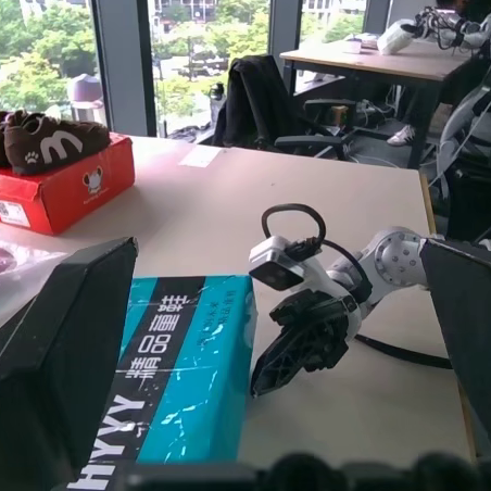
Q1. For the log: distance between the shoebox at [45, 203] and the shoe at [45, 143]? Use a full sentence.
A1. The direct distance between the shoebox at [45, 203] and the shoe at [45, 143] works out to 7.3 cm.

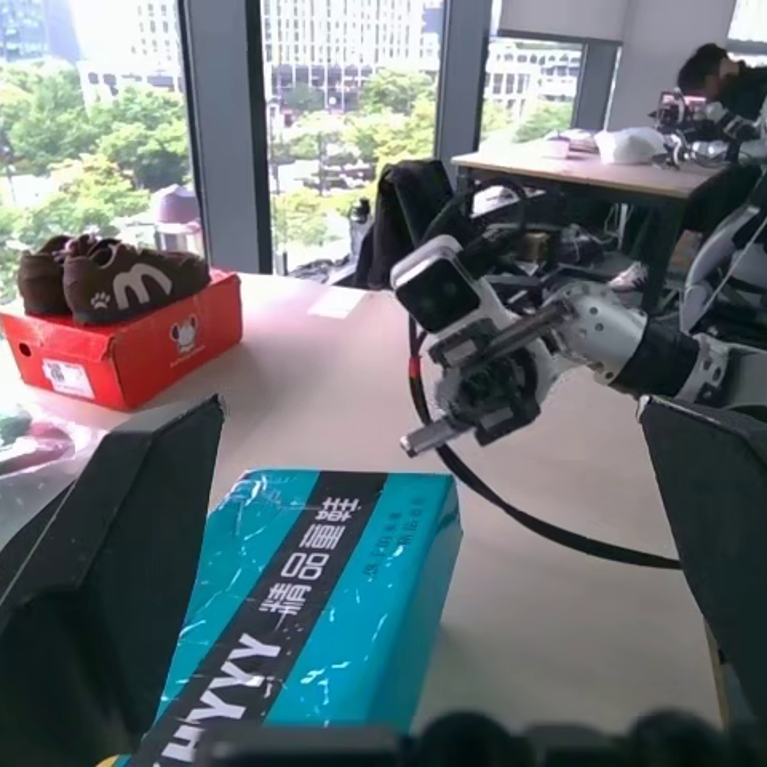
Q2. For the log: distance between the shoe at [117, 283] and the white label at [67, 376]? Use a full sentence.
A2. The direct distance between the shoe at [117, 283] and the white label at [67, 376] works out to 9.0 cm.

